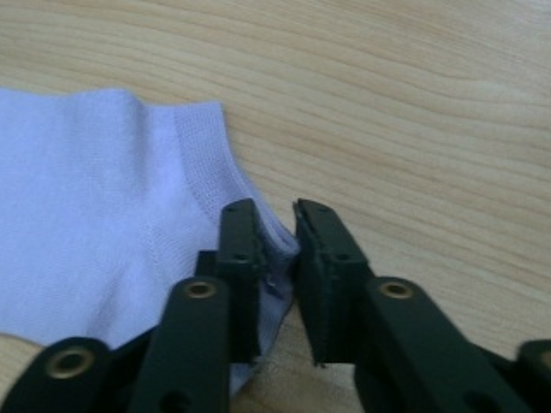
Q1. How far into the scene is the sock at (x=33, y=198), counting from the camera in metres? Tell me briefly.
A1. The camera is 0.097 meters from the sock at (x=33, y=198).

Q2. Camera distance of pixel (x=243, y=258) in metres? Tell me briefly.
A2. Approximately 0.072 meters.

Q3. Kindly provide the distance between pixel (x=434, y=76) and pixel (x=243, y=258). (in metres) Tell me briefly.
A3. Looks like 0.117 meters.

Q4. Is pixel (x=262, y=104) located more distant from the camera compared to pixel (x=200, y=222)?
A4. yes

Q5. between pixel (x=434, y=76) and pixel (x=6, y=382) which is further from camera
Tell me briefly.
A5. That's pixel (x=434, y=76).

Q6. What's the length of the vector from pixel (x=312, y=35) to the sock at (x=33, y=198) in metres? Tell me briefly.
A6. Best guess: 0.120 meters.

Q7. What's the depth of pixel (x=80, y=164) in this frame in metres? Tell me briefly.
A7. Close to 0.103 meters.

